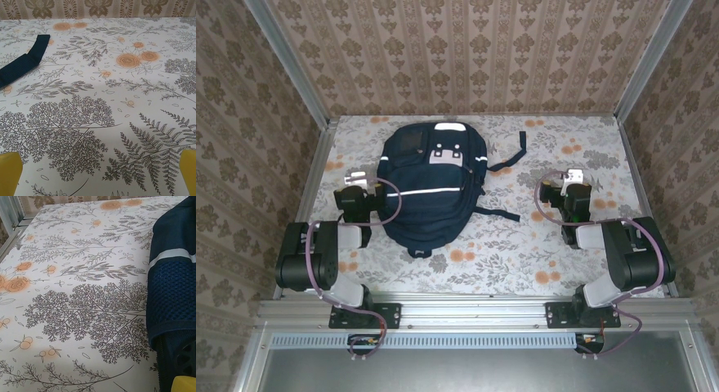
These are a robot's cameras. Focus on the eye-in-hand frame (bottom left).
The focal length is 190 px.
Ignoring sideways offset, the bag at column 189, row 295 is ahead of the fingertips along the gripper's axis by 0.061 meters.
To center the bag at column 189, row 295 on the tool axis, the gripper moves 0.083 meters to the right and 0.025 meters up.
